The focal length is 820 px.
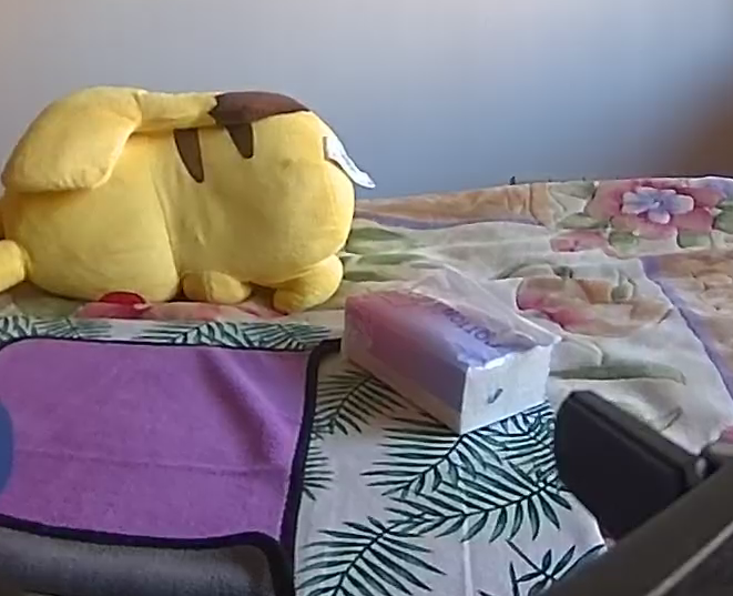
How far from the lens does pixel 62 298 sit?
2.628 ft

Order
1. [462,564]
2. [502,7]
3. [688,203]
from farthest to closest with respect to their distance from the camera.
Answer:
[502,7], [688,203], [462,564]

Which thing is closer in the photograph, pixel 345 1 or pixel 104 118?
pixel 104 118

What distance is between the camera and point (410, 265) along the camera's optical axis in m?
0.917

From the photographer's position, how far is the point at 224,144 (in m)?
0.813

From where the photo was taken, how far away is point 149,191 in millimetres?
804

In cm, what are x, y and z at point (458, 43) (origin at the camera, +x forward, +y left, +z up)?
(171.8, -20.6, 54.5)

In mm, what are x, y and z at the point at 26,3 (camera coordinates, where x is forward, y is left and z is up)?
(1681, 776, 665)

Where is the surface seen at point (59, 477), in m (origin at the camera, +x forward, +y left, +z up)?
(0.490, 0.192, -0.118)

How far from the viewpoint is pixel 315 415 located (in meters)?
0.590

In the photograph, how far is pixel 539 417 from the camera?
0.589 m

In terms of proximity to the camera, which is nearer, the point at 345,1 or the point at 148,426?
the point at 148,426

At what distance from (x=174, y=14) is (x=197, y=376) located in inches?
51.29

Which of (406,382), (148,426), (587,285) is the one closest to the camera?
(148,426)

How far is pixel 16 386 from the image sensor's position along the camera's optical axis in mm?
595

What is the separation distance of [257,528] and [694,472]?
39.2 cm

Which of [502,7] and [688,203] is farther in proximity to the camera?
[502,7]

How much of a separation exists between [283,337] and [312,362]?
63 millimetres

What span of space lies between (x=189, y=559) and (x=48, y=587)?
7.7cm

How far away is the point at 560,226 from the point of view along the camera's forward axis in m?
1.029

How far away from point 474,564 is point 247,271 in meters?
0.463

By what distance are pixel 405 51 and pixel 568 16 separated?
14.62 inches

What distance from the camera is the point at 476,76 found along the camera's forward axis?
5.714ft
